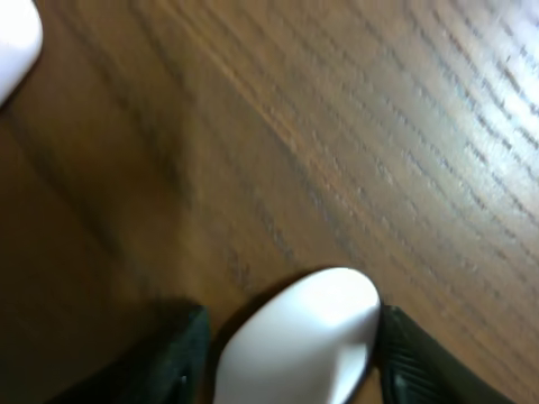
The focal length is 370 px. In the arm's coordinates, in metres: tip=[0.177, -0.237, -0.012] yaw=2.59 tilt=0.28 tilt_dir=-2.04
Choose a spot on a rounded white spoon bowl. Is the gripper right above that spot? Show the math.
Rounded white spoon bowl: pixel (305, 314)
Going straight down, the gripper lands at: (290, 334)
Offset right in the picture ≈ 0.004 m
Offset up in the picture ≈ 0.006 m
Picture right, in the arm's axes = (cos(yaw), sin(yaw)) = (cos(2.59), sin(2.59)) = (-0.852, 0.524)
Picture up, in the arm's axes = (-sin(yaw), cos(yaw)) = (-0.524, -0.852)
Move = offset right * picture right + offset up * picture up = 0.004 * (-0.852, 0.524) + 0.006 * (-0.524, -0.852) = (-0.007, -0.003) m
New position = tip + move = (0.177, -0.237) + (-0.007, -0.003) = (0.170, -0.240) m
Length of the move = sqrt((-0.007)^2 + (-0.003)^2) = 0.008 m
Lined up (within 0.02 m)? 0.008 < 0.02, so yes
